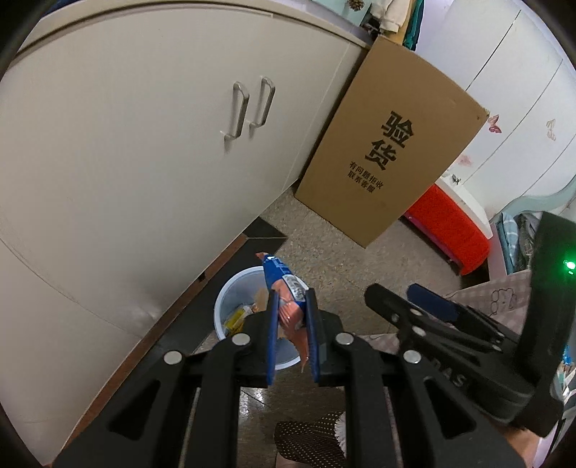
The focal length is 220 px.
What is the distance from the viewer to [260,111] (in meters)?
0.356

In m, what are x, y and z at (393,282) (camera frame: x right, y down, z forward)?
(0.505, 0.204, 0.987)

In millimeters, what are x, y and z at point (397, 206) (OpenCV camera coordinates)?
(433, -141, 813)

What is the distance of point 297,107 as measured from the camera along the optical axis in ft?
1.546

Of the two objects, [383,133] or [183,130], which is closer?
[183,130]

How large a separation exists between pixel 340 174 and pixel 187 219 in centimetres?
65.2

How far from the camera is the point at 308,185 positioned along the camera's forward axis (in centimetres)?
97.6

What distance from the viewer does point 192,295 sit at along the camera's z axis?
0.679m

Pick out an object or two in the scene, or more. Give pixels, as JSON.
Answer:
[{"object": "white bin", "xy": [230, 306]}]

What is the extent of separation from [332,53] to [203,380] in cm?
60.9

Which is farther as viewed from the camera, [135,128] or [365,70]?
[365,70]

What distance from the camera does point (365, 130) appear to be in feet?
2.228

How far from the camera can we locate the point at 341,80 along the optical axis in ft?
1.847

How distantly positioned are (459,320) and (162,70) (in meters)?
0.358

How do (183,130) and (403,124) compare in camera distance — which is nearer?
(183,130)

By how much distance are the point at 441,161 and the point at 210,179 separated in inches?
28.35

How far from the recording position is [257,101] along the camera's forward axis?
323 mm

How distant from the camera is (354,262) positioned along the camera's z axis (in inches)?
38.30
